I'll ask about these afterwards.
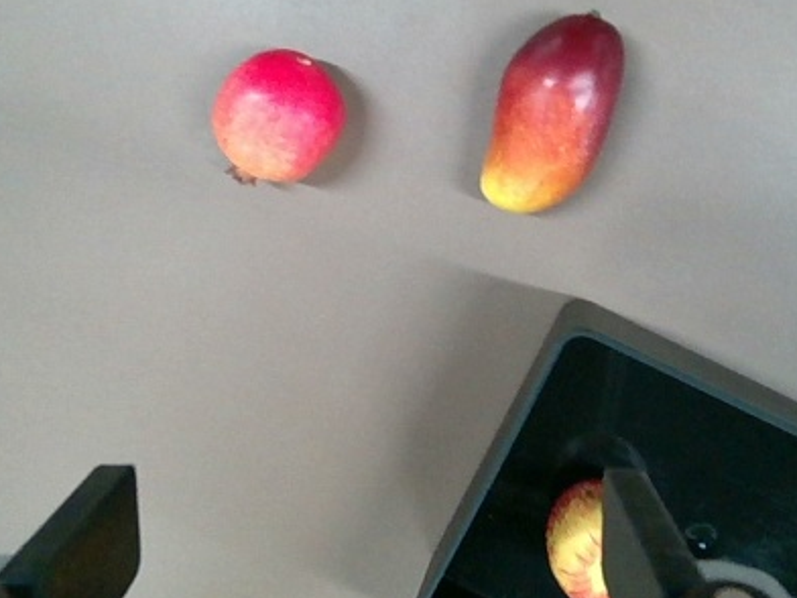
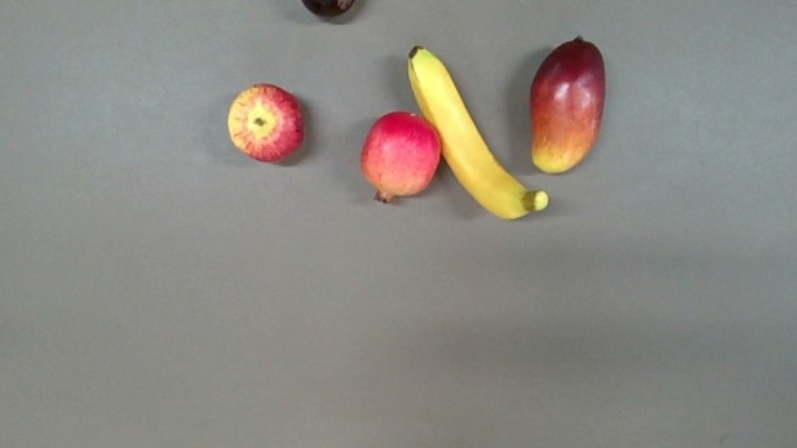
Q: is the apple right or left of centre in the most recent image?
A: left
